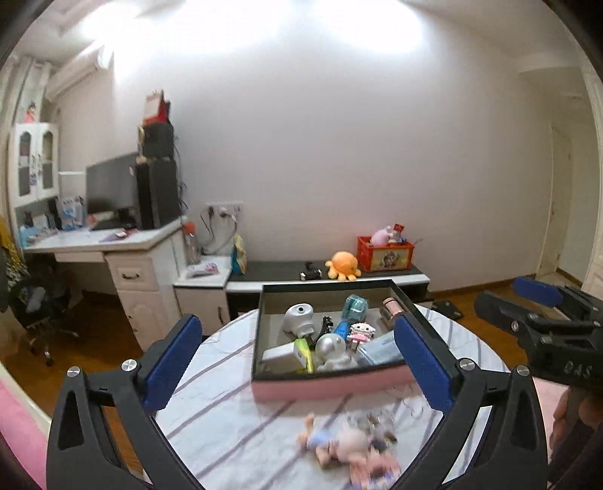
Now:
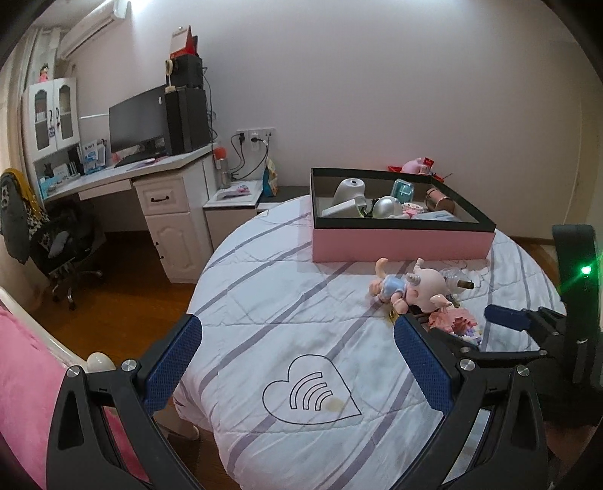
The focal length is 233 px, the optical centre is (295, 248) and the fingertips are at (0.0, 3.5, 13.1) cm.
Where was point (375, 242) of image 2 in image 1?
[312, 387]
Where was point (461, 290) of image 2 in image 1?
[388, 437]
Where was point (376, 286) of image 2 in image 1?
[303, 438]
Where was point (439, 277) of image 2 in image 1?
[358, 439]
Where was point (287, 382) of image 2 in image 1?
out of view
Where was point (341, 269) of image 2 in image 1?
[279, 411]
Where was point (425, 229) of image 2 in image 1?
[362, 372]
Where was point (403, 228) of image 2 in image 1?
[339, 375]
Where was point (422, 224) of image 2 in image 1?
[358, 371]
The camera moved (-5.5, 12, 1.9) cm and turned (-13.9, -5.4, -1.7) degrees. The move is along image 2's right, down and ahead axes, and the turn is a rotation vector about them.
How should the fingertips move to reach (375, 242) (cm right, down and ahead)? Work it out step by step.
Same point in image 1: (312, 387)
Lens distortion: too large to triangulate
Depth by eye ≈ 27.0 cm
Right of the camera ≈ 9.6 cm
Down from the camera ≈ -0.7 cm
Offset = (right, down, depth) - fingertips = (9.6, -0.7, 27.0) - (0.0, 3.5, 13.1) = (9.6, -4.2, 13.9) cm
Between the fingers? no
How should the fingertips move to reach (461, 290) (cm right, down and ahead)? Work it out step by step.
Same point in image 1: (388, 437)
Lens distortion: too large to triangulate
Depth by eye ≈ 18.9 cm
Right of the camera ≈ 16.9 cm
Down from the camera ≈ 4.3 cm
Offset = (right, down, depth) - fingertips = (16.9, 4.3, 18.9) - (0.0, 3.5, 13.1) = (16.9, 0.8, 5.8) cm
Between the fingers? no
